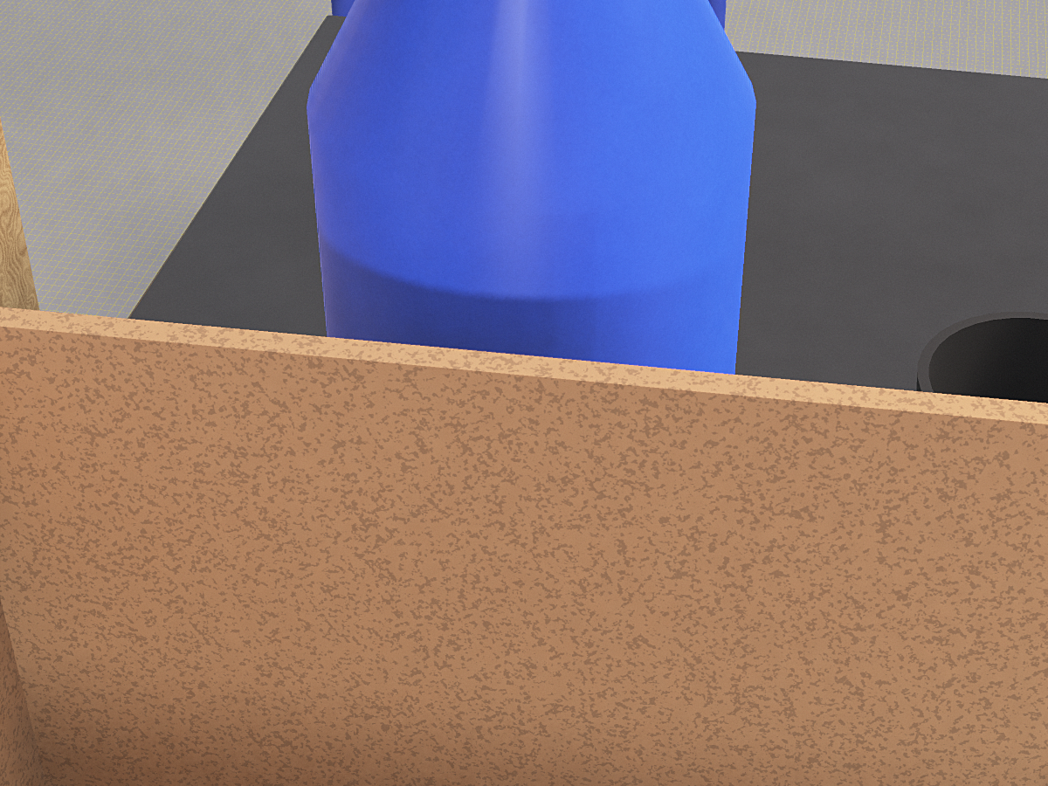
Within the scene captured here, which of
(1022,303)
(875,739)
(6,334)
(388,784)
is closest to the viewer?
(6,334)

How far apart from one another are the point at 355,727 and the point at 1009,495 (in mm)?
141

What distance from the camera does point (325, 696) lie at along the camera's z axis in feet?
1.201

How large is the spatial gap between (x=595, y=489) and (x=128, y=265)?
2.206 meters

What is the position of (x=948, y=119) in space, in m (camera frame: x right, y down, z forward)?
(0.191, -0.123, 0.825)

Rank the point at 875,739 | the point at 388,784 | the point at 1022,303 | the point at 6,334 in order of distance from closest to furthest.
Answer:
the point at 6,334, the point at 875,739, the point at 388,784, the point at 1022,303

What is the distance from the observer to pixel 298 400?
0.320m

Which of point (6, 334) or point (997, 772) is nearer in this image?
point (6, 334)

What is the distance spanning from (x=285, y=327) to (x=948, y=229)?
27.3 cm

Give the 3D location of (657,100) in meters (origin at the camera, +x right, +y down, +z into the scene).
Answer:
(0.024, -0.052, 0.329)

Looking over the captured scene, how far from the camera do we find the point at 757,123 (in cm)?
82.3

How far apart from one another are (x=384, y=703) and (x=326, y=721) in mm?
15

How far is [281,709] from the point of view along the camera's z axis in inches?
14.59

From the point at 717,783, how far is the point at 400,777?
6.5cm

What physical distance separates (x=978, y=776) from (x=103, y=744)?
0.587 ft

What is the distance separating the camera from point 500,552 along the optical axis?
0.334 meters

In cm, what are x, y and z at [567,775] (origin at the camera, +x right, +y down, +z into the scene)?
(0.9, 7.7, 36.9)

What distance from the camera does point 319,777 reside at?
0.382 meters

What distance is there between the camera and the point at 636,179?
329mm

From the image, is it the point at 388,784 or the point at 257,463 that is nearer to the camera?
the point at 257,463

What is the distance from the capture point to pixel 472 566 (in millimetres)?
338

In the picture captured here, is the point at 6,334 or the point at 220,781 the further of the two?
the point at 220,781

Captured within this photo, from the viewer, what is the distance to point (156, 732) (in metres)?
0.381
